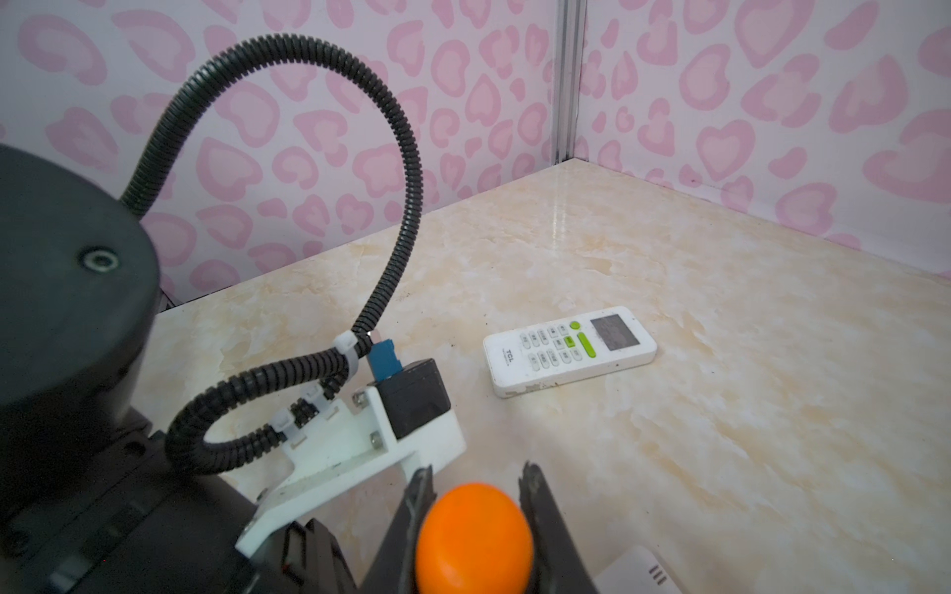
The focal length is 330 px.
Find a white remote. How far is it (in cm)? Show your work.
Pixel: (579, 347)
Edge pixels: (489, 368), (646, 330)
Span in the image = √((646 − 489)² + (368 − 330)²) = 162 px
Real span ≈ 13.9 cm
Depth = focal length × real span / span in the image = 330 × 13.9 / 162 = 28.3 cm
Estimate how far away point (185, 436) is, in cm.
10.7
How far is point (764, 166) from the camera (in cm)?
43.1
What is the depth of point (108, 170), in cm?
39.0
